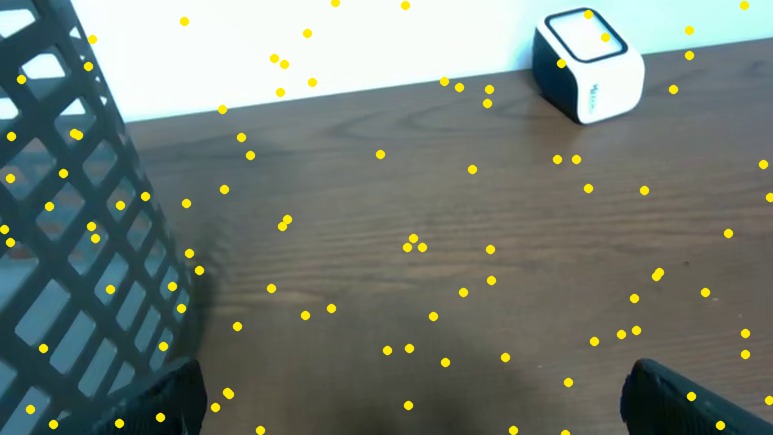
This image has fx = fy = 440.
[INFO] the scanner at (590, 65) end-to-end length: 13.9 cm
